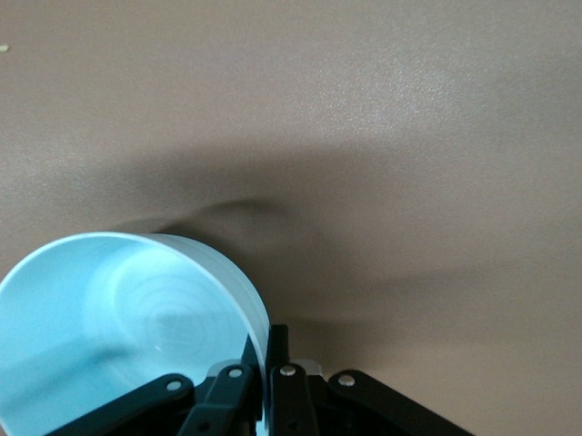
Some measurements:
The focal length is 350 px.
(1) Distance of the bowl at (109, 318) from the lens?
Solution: around 18.0 cm
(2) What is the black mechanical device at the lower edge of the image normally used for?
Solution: Gripping and holding objects
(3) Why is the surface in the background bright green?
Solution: The surface is not bright green; it is a plain greyish-beige.
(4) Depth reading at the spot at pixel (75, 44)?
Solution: around 15.1 cm
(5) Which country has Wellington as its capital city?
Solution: New Zealand
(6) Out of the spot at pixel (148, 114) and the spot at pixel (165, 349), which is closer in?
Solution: the spot at pixel (148, 114)
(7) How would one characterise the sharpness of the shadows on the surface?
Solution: Soft and diffuse
